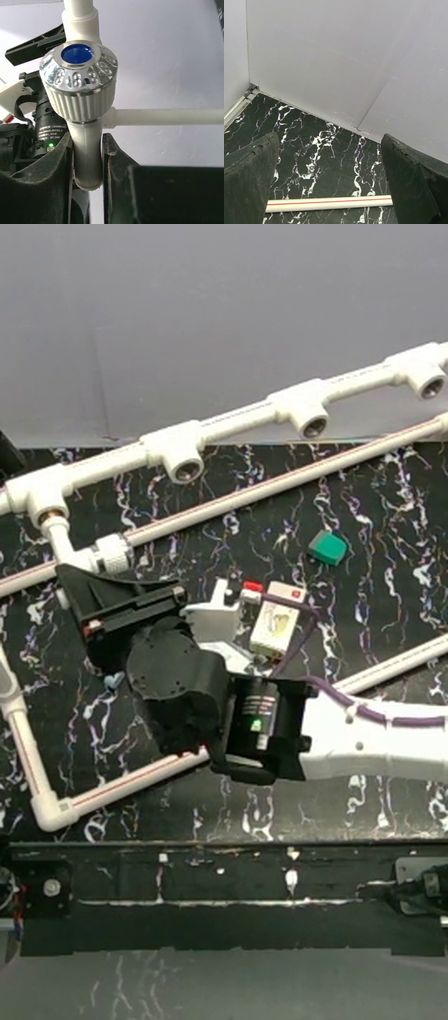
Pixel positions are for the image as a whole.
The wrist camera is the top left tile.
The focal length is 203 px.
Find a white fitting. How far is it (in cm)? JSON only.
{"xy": [80, 14], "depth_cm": 16.5}
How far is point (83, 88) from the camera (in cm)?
9.4
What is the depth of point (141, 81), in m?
0.640
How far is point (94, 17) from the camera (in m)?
0.171
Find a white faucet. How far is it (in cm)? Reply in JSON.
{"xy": [82, 88], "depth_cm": 9.3}
